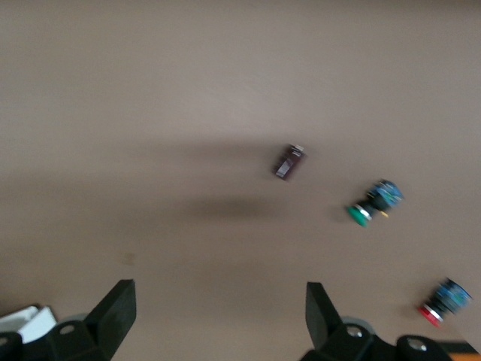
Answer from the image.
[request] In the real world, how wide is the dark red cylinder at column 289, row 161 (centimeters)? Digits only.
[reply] 3.0
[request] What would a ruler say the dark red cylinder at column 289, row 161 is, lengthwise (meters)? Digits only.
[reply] 0.057
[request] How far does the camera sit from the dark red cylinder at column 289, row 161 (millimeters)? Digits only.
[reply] 443
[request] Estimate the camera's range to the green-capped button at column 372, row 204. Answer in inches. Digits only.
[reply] 18.0
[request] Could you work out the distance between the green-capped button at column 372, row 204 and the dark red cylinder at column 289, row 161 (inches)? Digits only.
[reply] 5.9
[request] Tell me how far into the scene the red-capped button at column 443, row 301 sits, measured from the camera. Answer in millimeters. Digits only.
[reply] 486
